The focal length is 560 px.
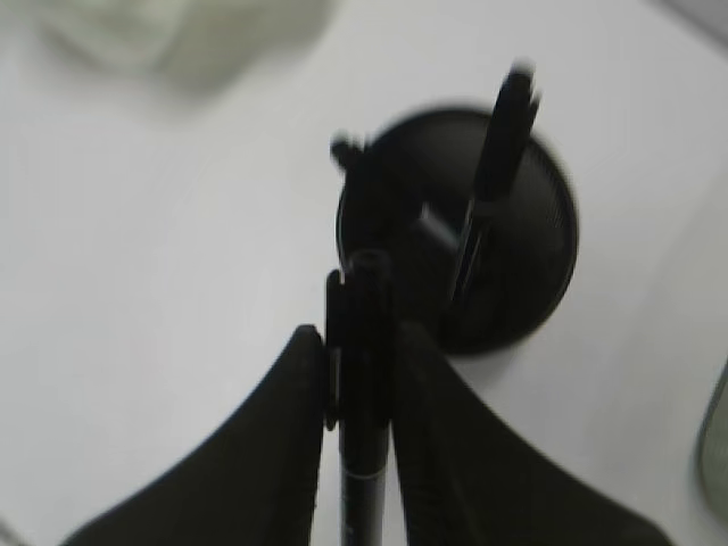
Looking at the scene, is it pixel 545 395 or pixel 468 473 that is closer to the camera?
pixel 468 473

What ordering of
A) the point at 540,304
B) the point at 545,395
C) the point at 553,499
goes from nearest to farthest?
the point at 553,499 → the point at 540,304 → the point at 545,395

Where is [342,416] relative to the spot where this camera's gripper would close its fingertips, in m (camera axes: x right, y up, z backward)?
(-0.004, -0.008, 0.006)

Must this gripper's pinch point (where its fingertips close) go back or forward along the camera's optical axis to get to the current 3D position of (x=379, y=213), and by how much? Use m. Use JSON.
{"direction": "forward", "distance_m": 0.073}

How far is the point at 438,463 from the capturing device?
0.235 feet

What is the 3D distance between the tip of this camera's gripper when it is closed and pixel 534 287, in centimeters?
8.7

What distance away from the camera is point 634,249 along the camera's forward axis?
271 mm

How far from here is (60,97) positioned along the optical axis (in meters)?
0.285

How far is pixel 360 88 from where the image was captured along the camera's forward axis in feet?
0.927

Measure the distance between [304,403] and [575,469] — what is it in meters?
0.219

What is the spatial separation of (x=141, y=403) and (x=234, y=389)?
45 mm

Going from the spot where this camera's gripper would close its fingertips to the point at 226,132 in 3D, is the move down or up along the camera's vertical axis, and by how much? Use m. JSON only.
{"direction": "up", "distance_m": 0.086}

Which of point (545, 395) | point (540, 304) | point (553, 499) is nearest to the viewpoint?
point (553, 499)

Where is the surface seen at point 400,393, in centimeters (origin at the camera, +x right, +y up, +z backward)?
(0.7, -2.7, -10.6)

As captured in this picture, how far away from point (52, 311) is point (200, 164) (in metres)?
0.102

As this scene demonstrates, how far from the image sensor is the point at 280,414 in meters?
0.084

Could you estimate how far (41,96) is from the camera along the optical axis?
0.937 feet

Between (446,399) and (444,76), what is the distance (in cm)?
22.6

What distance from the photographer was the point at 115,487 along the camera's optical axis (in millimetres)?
267

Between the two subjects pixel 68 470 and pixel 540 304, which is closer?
pixel 540 304

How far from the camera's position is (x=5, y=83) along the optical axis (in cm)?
28.7

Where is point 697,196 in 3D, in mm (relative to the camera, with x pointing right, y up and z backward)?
(160, 27, -272)

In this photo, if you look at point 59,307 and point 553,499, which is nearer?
point 553,499

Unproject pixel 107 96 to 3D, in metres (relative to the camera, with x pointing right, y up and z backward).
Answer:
(-0.131, 0.079, -0.285)

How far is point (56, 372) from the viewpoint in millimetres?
274

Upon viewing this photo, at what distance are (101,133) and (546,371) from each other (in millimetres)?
249

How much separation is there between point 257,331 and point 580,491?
0.731 feet
